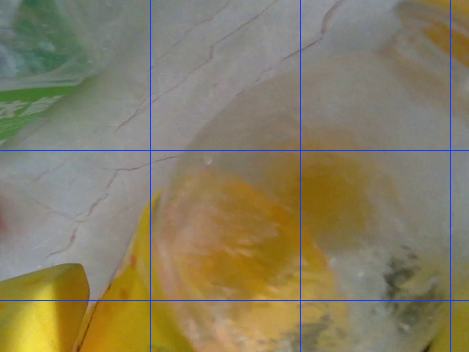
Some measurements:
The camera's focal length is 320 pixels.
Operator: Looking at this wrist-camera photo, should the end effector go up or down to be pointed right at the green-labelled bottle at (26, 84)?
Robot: up
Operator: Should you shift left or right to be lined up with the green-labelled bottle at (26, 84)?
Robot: left
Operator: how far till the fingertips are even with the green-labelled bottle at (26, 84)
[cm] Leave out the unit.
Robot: 2.1
